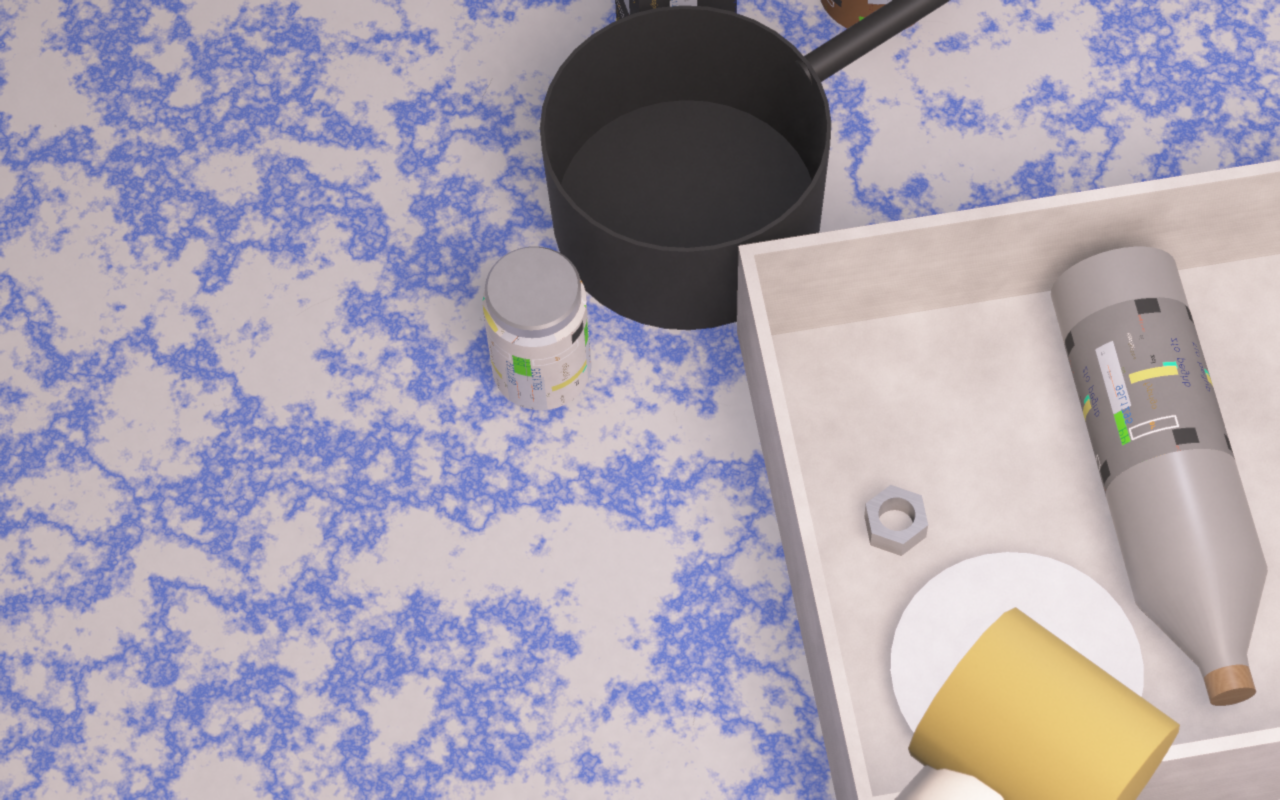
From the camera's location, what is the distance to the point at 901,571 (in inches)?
72.17

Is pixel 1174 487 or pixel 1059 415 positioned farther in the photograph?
pixel 1059 415

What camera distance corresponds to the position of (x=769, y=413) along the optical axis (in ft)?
5.88

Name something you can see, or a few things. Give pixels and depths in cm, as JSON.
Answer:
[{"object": "bottle", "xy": [1165, 459], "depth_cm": 177.1}, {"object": "jar", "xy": [537, 328], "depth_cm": 179.4}]

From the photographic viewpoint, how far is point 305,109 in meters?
2.02

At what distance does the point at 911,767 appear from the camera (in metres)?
1.77

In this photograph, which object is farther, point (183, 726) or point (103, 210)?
point (103, 210)

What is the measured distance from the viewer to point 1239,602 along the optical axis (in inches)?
68.56

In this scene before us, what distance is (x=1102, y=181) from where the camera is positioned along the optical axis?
1973mm

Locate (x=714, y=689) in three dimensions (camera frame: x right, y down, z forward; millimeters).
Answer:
(49, 191, 1801)

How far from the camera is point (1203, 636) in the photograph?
174.1 centimetres

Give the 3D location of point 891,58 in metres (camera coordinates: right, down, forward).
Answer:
(0.187, -0.254, 2.026)

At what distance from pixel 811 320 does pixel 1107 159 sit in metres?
0.26

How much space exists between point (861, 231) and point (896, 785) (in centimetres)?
36.7

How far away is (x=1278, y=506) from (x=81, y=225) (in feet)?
2.85

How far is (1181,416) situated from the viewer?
178.4 cm

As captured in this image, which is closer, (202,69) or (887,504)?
(887,504)

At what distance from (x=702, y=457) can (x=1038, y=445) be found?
9.10 inches
